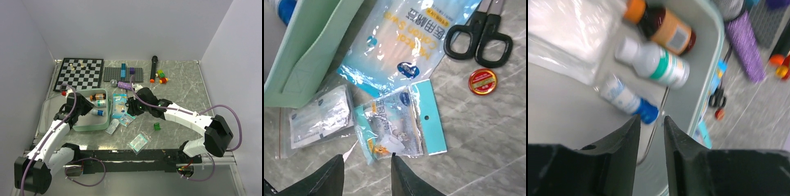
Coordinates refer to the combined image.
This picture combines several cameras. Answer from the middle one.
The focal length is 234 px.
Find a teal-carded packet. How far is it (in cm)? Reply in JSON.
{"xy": [401, 125], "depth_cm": 25.0}
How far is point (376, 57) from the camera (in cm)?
25.6
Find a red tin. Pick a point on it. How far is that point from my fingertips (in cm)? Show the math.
Where the fingertips would meet: pixel (366, 161), depth ≈ 14.9 cm
Red tin: pixel (482, 82), depth ≈ 22.3 cm
Ahead = object depth - fingertip depth = 22.3 - 14.9 = 7.4 cm
Right of the fingertips ≈ 10.9 cm
Down from the fingertips ≈ -6.7 cm
Distance = √(ahead² + right² + down²) = √(7.4² + 10.9² + (-6.7)²) = 14.8 cm
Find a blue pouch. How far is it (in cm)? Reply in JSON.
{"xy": [412, 38], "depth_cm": 23.9}
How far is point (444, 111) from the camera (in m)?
0.246
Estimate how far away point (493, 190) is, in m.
0.236
